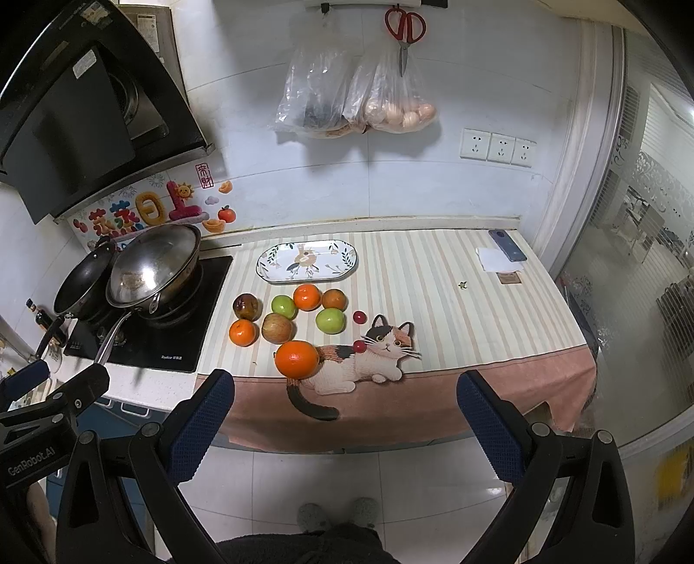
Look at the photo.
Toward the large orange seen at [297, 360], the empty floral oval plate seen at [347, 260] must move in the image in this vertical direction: down.
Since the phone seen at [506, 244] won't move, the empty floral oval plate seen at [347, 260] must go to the right in the image to meet it.
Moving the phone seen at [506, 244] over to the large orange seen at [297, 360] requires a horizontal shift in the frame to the left.
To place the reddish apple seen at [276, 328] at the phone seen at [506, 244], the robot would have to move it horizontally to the right in the image.
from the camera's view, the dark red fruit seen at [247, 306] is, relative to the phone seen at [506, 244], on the left.
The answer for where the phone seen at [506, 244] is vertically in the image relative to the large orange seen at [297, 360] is up.
